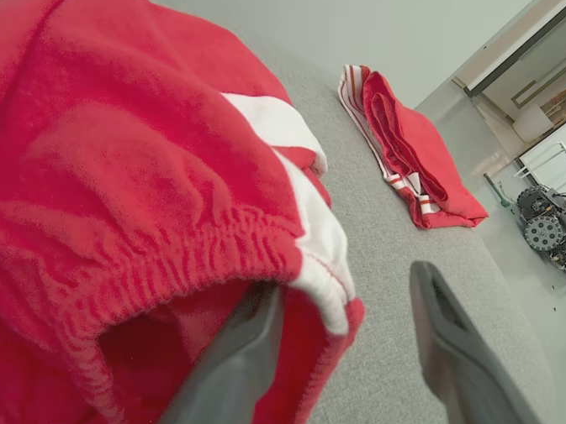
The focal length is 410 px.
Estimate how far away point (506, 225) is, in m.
2.434
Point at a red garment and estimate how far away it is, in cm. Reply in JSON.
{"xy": [420, 171], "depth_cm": 40.3}
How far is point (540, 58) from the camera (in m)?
3.779
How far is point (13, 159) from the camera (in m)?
0.100
